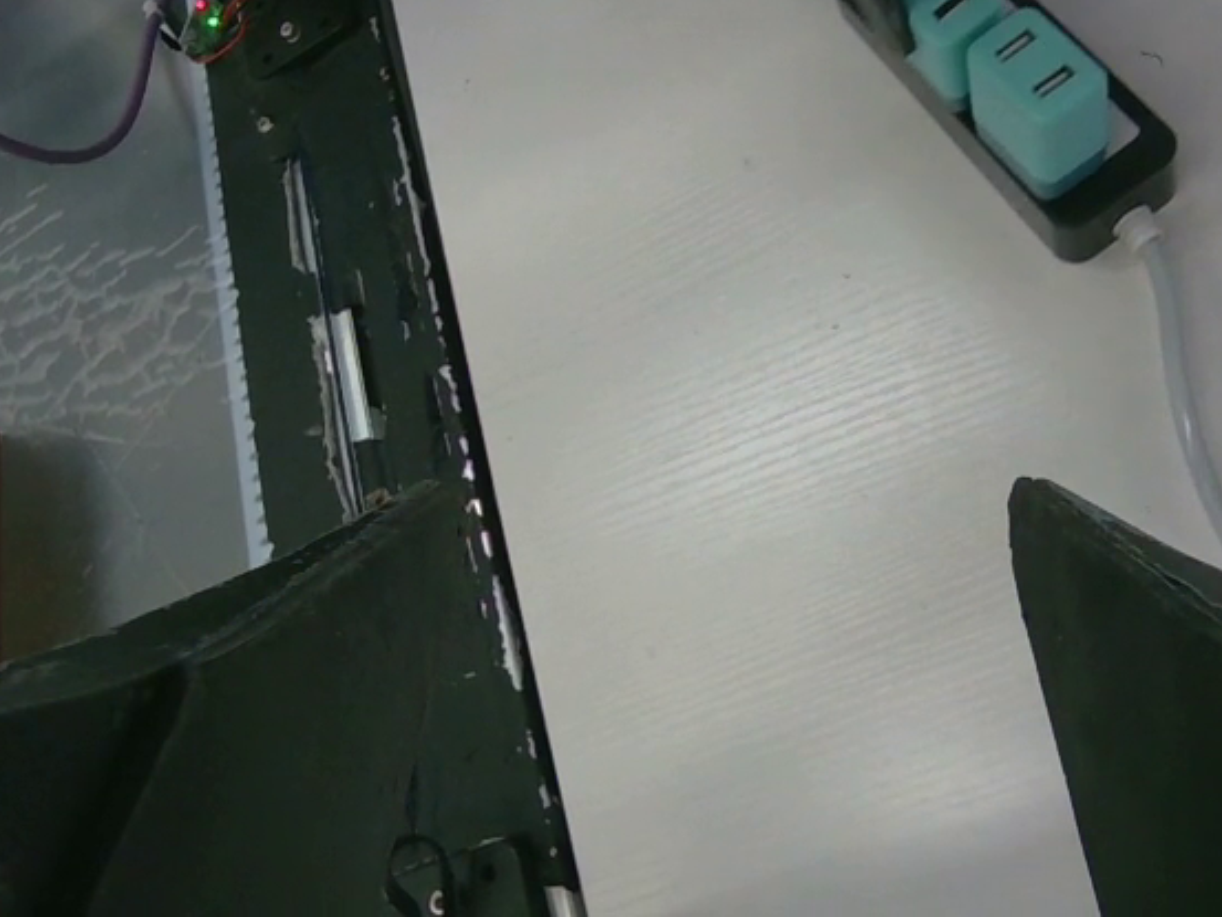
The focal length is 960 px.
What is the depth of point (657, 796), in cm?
34.8
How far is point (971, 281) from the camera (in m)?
0.352
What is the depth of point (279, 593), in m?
0.097
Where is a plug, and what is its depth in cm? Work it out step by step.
Location: (1039, 82)
Edges: (980, 37), (1099, 164)
Apparent span = sqrt((1099 - 980)^2 + (164 - 37)^2) = 174 px
Physical span ≈ 5.4 cm
Distance from the camera = focal length * physical span / apparent span = 960 * 5.4 / 174 = 29.8 cm
